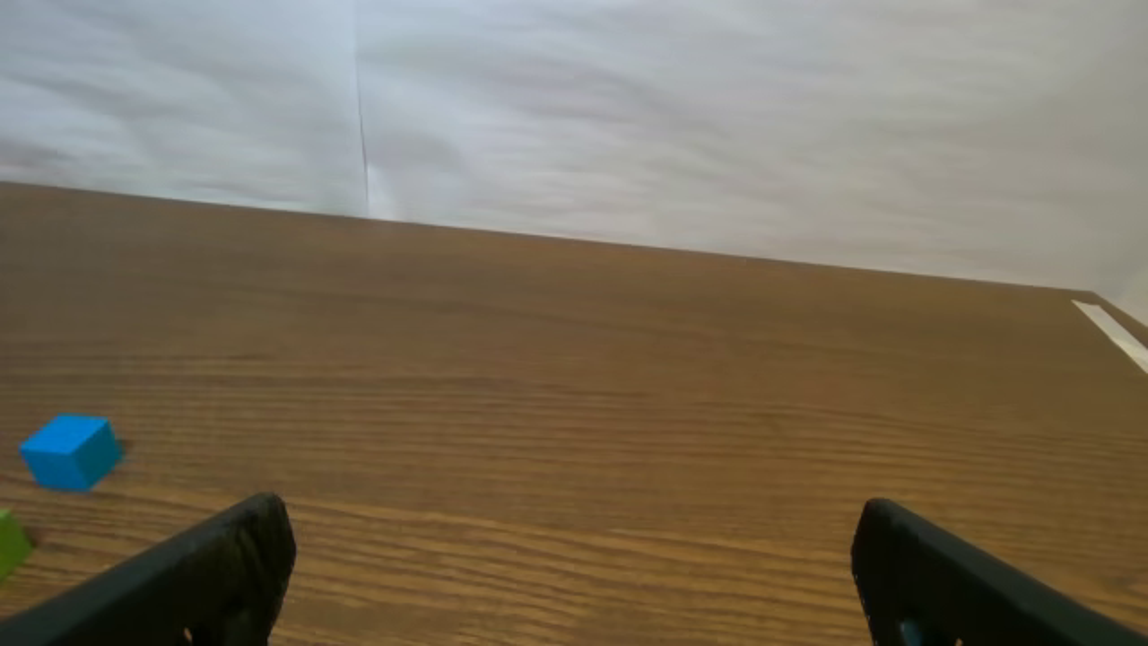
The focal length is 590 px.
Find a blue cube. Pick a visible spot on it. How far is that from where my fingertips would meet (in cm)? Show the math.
Where the fingertips would meet: pixel (573, 509), depth ≈ 9.9 cm
Blue cube: pixel (74, 447), depth ≈ 29.3 cm
Forward = object depth − fingertip depth = 29.3 − 9.9 = 19.4 cm
Right of the fingertips ≈ -25.0 cm
Down from the fingertips ≈ 2.9 cm
Total distance = √(forward² + right² + down²) = √(19.4² + (-25.0)² + 2.9²) = 31.8 cm
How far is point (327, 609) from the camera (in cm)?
25.8
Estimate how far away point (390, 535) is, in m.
0.295
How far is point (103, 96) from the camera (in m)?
0.586
